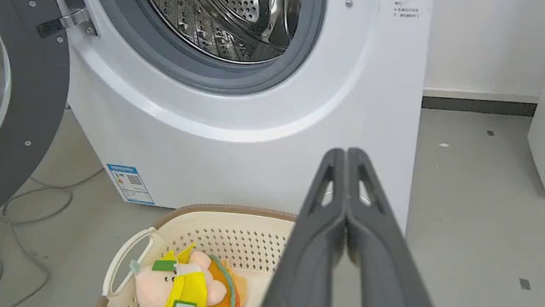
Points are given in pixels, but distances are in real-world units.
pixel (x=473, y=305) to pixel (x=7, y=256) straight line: 91.6 cm.
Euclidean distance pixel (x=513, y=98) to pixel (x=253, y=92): 75.7 cm.
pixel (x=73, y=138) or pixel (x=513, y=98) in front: Pixel (x=513, y=98).
